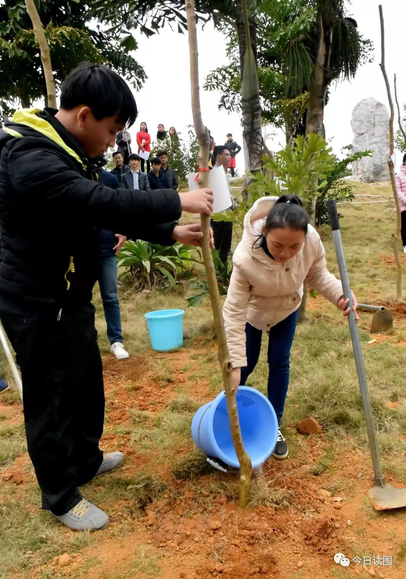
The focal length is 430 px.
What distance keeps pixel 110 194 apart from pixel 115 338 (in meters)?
2.67

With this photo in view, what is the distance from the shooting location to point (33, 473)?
2221mm

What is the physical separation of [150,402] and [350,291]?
5.61ft

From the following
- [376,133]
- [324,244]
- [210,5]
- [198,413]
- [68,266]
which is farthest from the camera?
[376,133]

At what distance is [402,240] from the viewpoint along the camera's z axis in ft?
24.6

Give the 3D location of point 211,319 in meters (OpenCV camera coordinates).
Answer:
(0.09, 0.33, 4.68)

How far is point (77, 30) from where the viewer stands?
9688mm

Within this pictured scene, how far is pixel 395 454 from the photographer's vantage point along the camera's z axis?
2182 millimetres

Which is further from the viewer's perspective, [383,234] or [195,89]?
[383,234]

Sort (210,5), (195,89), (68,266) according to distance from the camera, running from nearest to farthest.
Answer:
(195,89) < (68,266) < (210,5)

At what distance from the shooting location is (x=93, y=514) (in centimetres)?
182

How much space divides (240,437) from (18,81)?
11.5m

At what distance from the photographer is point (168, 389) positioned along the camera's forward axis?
3.28m

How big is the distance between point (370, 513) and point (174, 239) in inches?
55.0

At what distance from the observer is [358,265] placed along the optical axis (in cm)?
715

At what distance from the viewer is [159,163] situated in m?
6.80

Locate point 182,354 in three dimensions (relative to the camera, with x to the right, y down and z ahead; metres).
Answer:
(-0.19, 0.60, 4.01)

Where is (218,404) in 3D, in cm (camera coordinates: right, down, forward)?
(7, 52, 197)

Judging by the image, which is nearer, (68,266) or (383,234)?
(68,266)

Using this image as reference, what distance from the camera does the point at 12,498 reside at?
79.2 inches

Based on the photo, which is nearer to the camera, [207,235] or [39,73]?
[207,235]

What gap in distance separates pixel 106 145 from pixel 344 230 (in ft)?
30.9

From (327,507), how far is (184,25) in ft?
17.2
